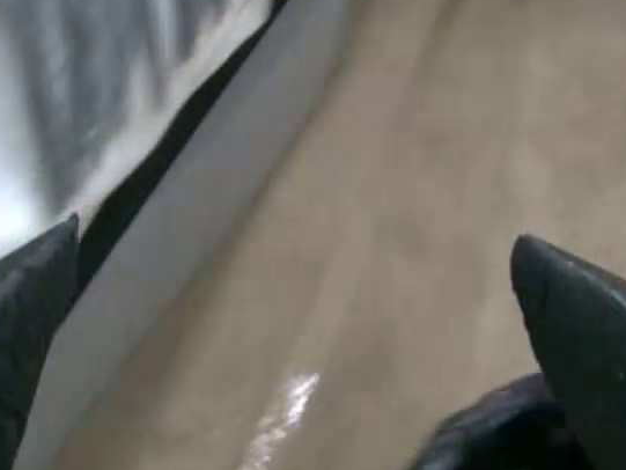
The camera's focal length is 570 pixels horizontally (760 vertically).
(1) Say which is nearer to the lens: the point at (352, 343) or the point at (13, 168).
Solution: The point at (13, 168)
(2) Okay, the point at (492, 107) versus the point at (101, 416): which one's closer to the camera?
Solution: The point at (101, 416)
(3) Next, the distance between the point at (569, 110) and the point at (492, 107).
Solution: 149 mm
(4) please estimate depth for the point at (569, 110)
Solution: 1104 mm
(5) I'd like to know which is nearer the camera: the point at (601, 214) or the point at (235, 76).
Solution: The point at (235, 76)
(6) Could you tell me how far apart the point at (601, 214) and the point at (352, 343) really are?
Solution: 473 mm
